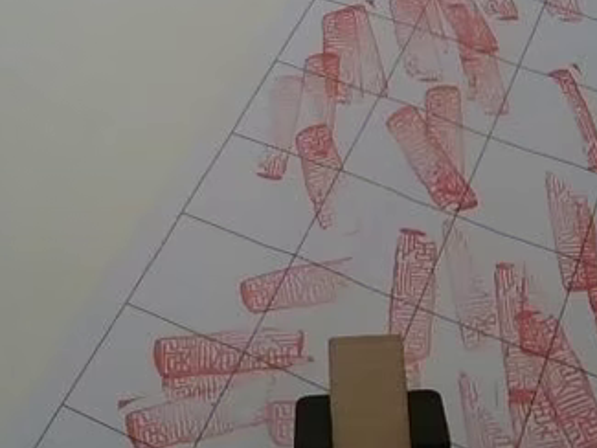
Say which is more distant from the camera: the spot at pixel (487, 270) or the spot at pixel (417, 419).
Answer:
spot at pixel (487, 270)
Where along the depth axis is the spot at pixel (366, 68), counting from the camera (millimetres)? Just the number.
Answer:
246
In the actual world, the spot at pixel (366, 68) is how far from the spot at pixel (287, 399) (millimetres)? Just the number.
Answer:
115
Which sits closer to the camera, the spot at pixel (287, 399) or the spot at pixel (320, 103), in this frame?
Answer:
spot at pixel (287, 399)
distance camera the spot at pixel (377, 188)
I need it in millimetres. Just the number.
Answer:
224
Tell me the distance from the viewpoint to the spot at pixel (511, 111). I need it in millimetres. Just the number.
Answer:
235
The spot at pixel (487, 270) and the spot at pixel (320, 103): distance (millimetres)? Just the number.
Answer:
79
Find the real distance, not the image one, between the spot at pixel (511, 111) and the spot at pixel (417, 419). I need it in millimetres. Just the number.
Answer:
121
